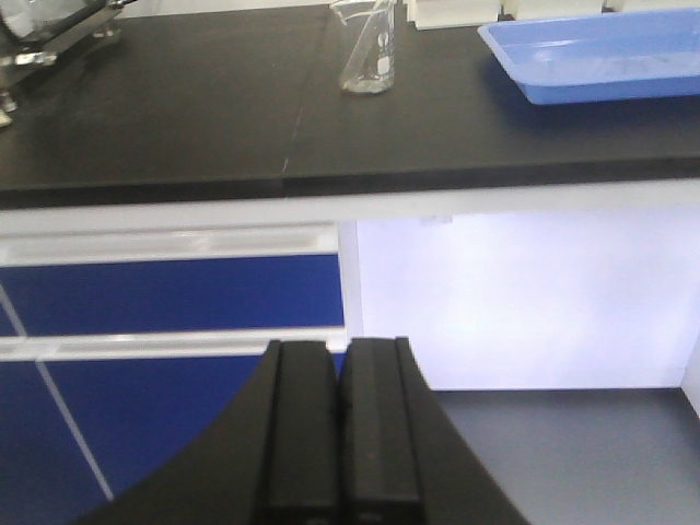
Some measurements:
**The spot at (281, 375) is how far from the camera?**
About 10.5 centimeters.

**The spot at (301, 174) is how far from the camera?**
About 49.5 centimeters.

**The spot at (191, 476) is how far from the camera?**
About 7.6 centimeters.

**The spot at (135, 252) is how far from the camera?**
About 58.1 centimeters.

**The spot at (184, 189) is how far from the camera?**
About 51.3 centimeters.

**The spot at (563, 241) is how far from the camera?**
About 94.8 centimeters.

